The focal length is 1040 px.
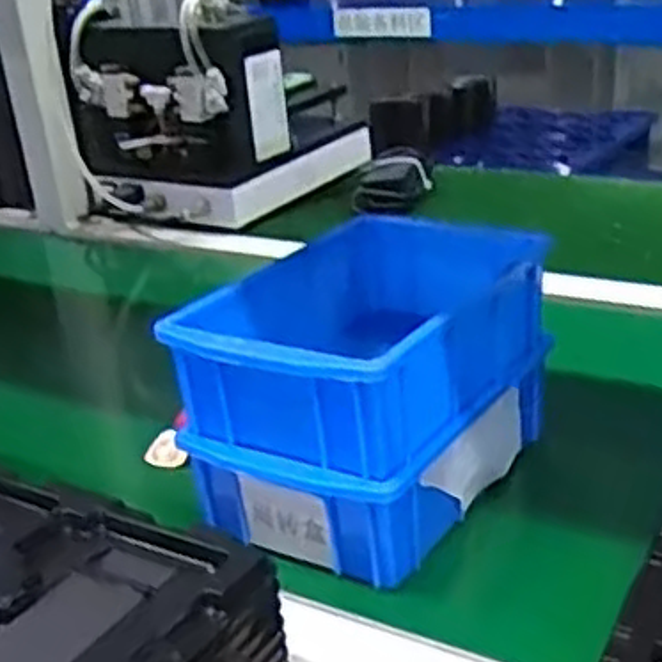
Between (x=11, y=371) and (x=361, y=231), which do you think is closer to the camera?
(x=361, y=231)

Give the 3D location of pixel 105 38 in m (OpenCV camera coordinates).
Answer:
(-0.220, -0.286, 1.047)

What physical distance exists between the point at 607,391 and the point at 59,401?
0.644 metres

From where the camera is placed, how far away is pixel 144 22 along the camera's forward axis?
104.9cm

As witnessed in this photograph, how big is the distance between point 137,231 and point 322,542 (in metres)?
0.612

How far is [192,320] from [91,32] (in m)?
0.602

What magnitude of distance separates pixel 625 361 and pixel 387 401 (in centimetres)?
29.7

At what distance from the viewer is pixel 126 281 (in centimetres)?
109.2

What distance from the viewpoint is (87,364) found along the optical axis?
111.0 cm

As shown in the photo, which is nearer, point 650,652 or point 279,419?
point 650,652

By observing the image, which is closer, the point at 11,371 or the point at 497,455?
the point at 497,455

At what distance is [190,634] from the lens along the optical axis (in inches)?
15.17

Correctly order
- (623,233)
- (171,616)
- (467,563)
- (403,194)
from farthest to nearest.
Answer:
(403,194) → (623,233) → (467,563) → (171,616)

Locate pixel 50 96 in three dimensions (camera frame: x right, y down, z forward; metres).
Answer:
(-0.265, -0.222, 1.014)

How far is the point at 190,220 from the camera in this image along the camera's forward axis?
3.317ft

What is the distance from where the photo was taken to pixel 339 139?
3.677 ft

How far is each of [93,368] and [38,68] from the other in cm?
30.8

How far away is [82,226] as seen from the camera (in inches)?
41.91

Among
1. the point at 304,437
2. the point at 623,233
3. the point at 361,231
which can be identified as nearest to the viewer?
the point at 304,437

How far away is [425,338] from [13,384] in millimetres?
709

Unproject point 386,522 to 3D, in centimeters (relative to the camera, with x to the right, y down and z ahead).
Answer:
(2.6, 9.0, 48.5)

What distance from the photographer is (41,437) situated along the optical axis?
3.668 ft

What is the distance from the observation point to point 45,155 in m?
1.038
